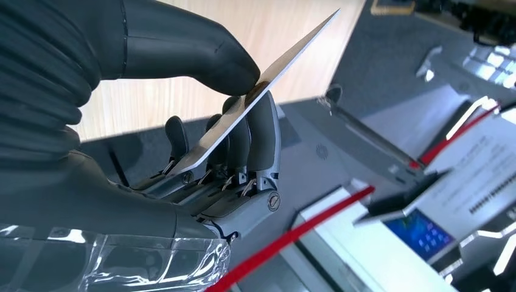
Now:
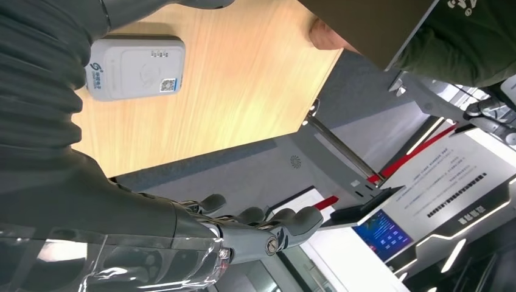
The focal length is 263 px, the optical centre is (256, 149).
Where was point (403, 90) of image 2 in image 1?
[432, 75]
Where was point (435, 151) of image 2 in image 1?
[472, 140]
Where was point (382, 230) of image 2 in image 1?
[419, 229]
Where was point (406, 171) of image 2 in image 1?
[443, 163]
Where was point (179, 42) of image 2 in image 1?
out of view
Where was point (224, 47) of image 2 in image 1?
out of view
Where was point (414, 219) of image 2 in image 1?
[455, 216]
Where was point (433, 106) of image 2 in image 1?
[470, 85]
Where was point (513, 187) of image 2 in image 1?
out of view
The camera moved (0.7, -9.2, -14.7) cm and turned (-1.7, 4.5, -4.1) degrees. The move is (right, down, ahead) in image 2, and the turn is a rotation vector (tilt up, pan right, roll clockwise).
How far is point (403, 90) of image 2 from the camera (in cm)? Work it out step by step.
In image 1: (432, 75)
Lens distortion: small
Corrected for the turn = (432, 75) rotated by (1.7, -4.5, 4.1) degrees = (410, 82)
Parallax in y = 82 - 90 = -8 px, too small to triangulate
Depth by eye ≈ 352.6 cm
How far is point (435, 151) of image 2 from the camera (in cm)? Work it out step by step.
In image 1: (472, 140)
Lens distortion: small
Corrected for the turn = (472, 140) rotated by (1.7, -4.5, 4.1) degrees = (440, 147)
Parallax in x = 440 - 435 = 5 px, too small to triangulate
Depth by eye ≈ 571.6 cm
